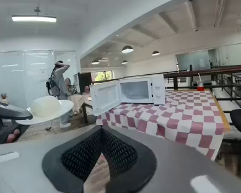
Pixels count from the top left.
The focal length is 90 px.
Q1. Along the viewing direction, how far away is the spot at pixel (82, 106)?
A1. The camera is 7 feet from the spot at pixel (82, 106).

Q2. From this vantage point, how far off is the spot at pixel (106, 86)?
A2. About 3 feet.

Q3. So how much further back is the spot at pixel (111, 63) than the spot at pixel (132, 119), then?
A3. The gap is 18 feet.

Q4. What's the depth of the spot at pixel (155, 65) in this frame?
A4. It's 19 feet away.

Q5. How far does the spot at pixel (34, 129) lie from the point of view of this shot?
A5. About 6 feet.

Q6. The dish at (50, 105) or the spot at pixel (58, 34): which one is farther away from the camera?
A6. The spot at pixel (58, 34), it's more distant.

